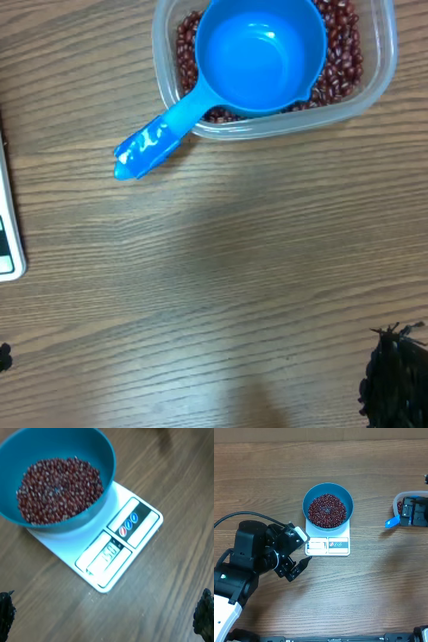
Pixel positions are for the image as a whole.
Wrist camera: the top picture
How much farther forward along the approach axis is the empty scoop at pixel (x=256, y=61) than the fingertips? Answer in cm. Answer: 23.8 cm.
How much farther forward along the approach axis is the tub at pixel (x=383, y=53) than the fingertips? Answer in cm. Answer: 20.8 cm.
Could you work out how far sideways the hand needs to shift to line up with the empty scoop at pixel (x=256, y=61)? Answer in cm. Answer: That's 5.0 cm right.
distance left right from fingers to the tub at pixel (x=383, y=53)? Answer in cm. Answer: It comes to 13.1 cm right.
